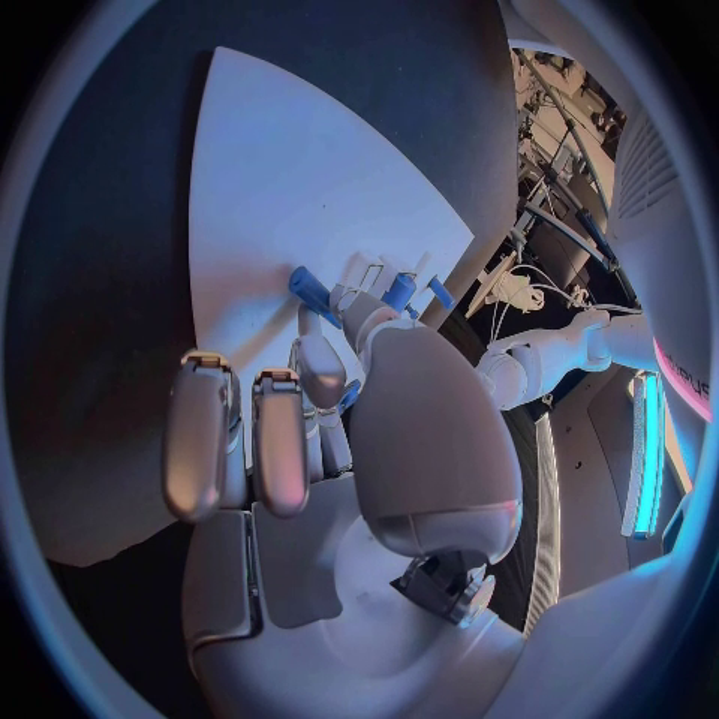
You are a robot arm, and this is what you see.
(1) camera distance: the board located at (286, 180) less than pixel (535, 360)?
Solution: Yep
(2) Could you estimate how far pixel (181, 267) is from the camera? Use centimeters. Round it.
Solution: 7 cm
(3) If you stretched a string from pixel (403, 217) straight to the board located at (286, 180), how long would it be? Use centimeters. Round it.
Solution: 10 cm
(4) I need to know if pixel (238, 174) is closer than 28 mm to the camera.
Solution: Nope
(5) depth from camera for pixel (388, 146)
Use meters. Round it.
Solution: 0.09 m
